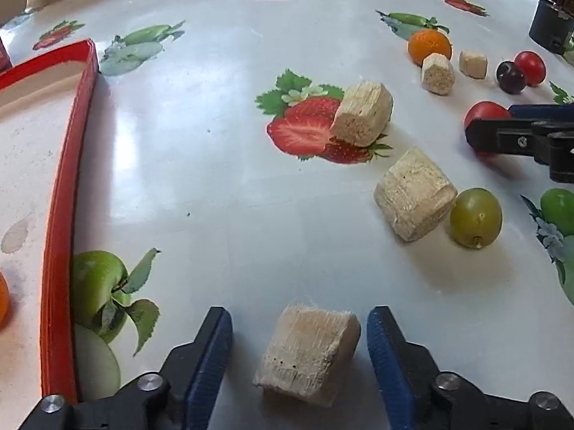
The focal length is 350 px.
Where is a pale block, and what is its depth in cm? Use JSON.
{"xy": [307, 356], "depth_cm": 9.7}
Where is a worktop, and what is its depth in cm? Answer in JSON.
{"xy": [214, 170], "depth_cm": 17.2}
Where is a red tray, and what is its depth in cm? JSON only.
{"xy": [63, 170], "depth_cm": 13.7}
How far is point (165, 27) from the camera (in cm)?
28.1
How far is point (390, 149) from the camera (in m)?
0.186
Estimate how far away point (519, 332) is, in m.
0.126
